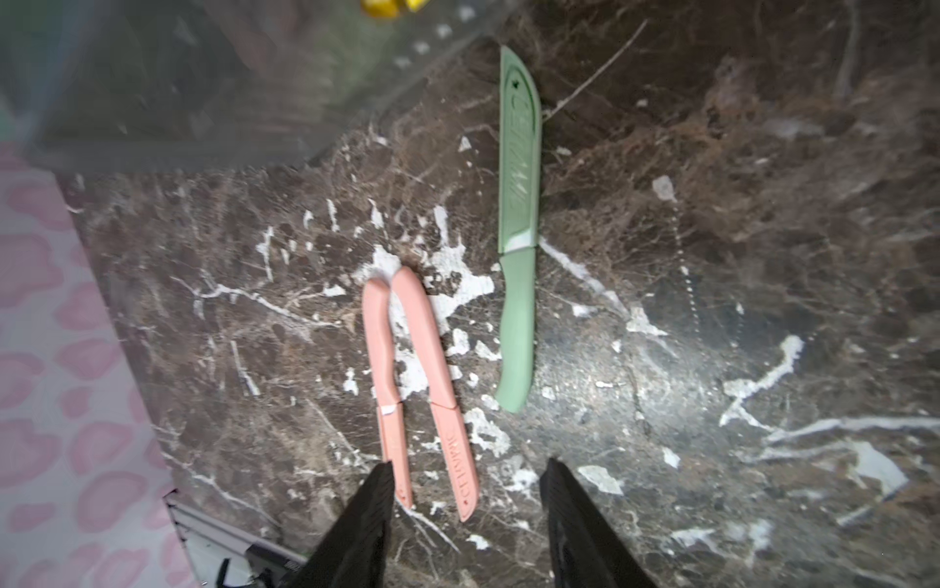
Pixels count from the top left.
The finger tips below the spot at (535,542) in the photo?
no
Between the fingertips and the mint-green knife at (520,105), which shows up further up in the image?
the mint-green knife at (520,105)
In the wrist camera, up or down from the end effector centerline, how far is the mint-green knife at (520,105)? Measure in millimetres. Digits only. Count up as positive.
93
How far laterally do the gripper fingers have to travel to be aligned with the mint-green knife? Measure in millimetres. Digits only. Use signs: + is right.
24
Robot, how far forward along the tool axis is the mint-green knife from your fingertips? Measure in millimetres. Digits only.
110
